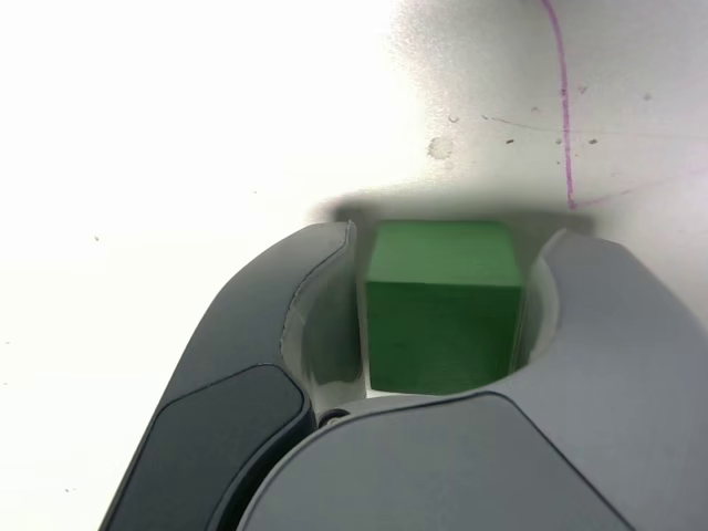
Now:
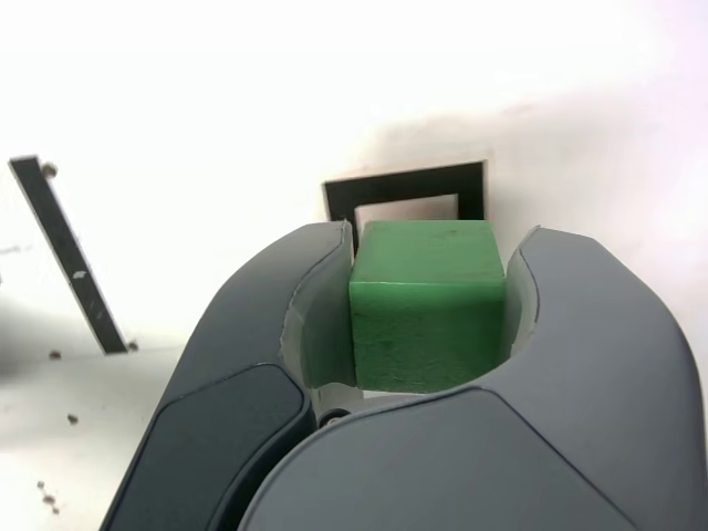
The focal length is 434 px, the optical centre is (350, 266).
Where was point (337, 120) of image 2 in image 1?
out of view
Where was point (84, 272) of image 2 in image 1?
out of view
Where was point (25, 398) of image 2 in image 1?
out of view
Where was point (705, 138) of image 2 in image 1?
out of view
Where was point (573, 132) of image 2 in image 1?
out of view
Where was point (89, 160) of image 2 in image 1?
out of view
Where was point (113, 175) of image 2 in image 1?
out of view
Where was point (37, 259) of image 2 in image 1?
out of view
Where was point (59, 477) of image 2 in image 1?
out of view
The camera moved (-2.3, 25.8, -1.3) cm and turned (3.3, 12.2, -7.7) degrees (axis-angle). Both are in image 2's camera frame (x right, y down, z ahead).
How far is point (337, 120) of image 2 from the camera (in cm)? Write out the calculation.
Same point in image 1: out of view, so can't triangulate
Depth by eye ≈ 24.7 cm
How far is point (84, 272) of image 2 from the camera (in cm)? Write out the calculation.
Same point in image 1: out of view, so can't triangulate
Depth by eye ≈ 29.7 cm
